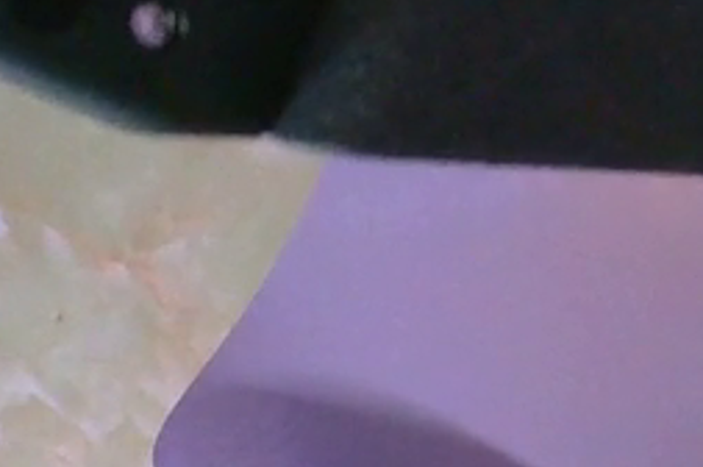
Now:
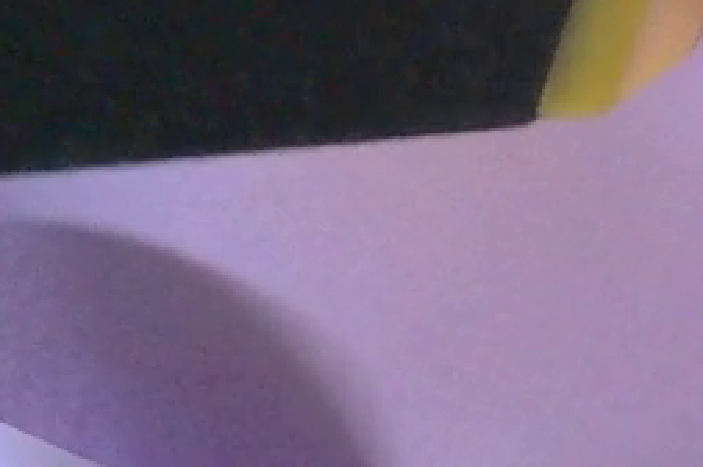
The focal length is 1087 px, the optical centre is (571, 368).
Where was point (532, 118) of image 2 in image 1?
out of view
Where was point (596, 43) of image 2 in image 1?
out of view
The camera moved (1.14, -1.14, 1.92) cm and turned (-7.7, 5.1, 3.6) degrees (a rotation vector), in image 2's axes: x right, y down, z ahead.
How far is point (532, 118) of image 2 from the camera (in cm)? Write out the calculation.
Same point in image 1: out of view, so can't triangulate
Estimated depth ~ 5.4 cm
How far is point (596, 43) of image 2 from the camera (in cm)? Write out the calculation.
Same point in image 1: out of view, so can't triangulate
Estimated depth ~ 5.4 cm
